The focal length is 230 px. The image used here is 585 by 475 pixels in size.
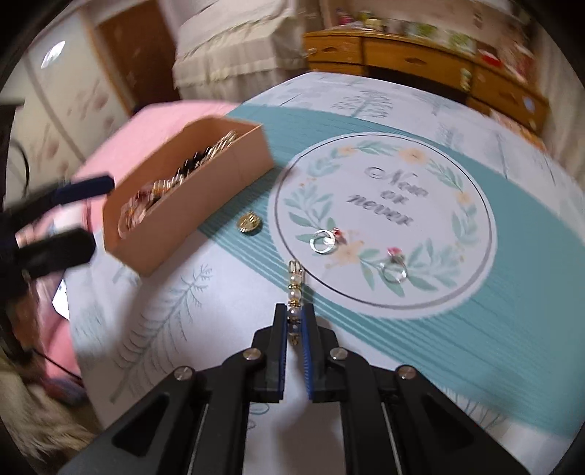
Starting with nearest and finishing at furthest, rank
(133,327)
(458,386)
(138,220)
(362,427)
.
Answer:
(362,427), (458,386), (133,327), (138,220)

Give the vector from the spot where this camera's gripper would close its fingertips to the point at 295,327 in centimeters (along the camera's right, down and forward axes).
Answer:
(0.0, 0.6, -0.9)

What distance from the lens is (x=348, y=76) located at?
1.145ft

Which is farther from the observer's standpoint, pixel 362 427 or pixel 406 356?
pixel 406 356

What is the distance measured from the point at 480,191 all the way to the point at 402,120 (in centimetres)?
14.3

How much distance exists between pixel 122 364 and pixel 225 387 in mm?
158

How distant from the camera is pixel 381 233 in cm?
15.3

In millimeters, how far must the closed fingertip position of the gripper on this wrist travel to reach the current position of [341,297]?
31

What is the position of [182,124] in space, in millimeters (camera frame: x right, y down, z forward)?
(-440, -507, 702)

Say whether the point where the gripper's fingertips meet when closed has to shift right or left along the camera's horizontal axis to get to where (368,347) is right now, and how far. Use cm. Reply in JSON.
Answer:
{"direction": "right", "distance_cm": 4.2}

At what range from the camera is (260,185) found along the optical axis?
205mm

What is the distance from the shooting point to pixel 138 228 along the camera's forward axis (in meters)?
0.146

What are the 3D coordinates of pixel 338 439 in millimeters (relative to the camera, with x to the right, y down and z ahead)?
(25, 106, 91)

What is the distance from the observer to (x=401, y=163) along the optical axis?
0.616 ft

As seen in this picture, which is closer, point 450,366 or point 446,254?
point 450,366

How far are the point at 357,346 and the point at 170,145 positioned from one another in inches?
11.49

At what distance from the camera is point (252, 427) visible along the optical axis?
0.335 feet

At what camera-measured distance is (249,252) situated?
16.7 cm

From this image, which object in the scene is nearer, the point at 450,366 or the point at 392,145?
the point at 450,366

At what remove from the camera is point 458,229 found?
0.141 metres

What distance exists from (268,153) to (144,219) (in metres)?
0.127

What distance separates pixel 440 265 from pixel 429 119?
9.07 inches

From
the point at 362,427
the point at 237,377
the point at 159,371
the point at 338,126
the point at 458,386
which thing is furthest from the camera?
the point at 338,126

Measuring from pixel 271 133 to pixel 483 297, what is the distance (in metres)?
0.282

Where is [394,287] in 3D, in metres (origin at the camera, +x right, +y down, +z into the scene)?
(0.064, 0.023, 0.131)

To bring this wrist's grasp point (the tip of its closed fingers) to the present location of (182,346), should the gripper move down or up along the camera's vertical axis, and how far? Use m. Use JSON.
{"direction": "down", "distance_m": 0.032}

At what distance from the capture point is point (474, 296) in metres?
0.113
